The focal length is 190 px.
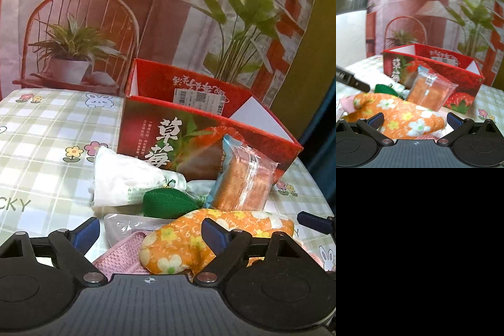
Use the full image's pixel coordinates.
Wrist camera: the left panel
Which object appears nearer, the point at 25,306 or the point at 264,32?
the point at 25,306

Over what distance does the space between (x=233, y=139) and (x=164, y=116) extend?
0.327 ft

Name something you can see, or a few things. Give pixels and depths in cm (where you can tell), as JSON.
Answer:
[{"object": "orange flowered soft pouch", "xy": [183, 241], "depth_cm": 16.8}, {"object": "pink knit cloth", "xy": [122, 256]}, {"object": "white packet", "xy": [128, 178], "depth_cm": 22.6}, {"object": "wrapped cake", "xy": [241, 181], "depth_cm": 25.0}, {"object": "green checked cloth", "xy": [24, 145], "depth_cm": 26.7}, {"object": "red strawberry box", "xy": [179, 134], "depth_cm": 24.5}]

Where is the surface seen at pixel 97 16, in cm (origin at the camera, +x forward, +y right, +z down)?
(41.6, -20.1, -46.6)

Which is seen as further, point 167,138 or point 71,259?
point 167,138

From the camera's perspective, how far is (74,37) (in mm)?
453

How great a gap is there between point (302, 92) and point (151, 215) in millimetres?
754

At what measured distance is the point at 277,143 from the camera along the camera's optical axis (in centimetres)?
26.5

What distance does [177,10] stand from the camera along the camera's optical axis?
0.417 m

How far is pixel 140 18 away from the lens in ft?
1.429

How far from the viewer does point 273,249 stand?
7.3 cm

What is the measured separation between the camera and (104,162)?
21.4cm

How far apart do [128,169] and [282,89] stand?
66.5cm

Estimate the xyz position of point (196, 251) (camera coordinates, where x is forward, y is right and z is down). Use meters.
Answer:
(0.164, 0.028, 0.077)

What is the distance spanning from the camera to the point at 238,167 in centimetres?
24.7

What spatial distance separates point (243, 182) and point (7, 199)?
0.331 m

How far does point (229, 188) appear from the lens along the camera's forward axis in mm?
246

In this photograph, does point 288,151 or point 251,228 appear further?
point 288,151
